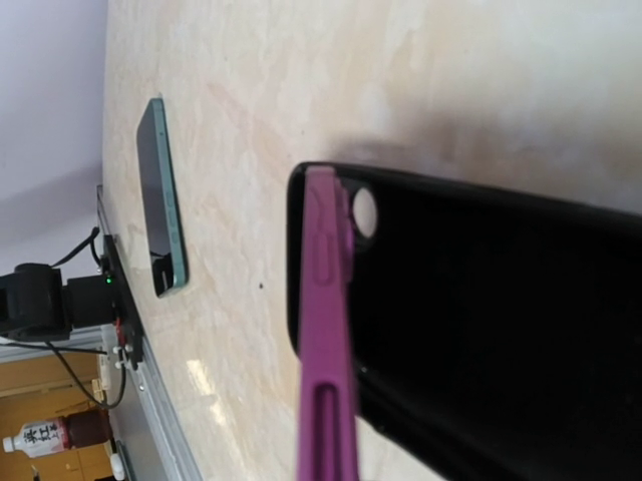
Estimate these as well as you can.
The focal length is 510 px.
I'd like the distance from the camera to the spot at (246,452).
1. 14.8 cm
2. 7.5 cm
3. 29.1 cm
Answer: 3
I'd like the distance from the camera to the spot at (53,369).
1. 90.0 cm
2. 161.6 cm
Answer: 2
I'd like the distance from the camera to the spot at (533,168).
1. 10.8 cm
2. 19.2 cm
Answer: 1
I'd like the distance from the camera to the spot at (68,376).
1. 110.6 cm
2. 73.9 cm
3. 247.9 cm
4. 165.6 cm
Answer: 4
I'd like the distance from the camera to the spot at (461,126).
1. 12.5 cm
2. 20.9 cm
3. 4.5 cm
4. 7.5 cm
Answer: 1
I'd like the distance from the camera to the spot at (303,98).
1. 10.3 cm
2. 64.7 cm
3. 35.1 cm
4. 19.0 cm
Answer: 4
